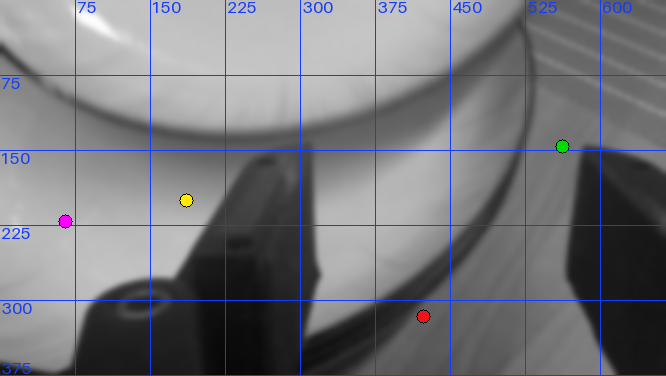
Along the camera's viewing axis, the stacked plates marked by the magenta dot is 179 mm out.
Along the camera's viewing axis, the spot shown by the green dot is 194 mm out.
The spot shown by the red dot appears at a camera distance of 165 mm.
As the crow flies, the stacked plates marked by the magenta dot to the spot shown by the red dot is 101 mm.
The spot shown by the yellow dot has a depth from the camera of 181 mm.
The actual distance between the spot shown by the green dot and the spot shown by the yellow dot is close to 115 mm.
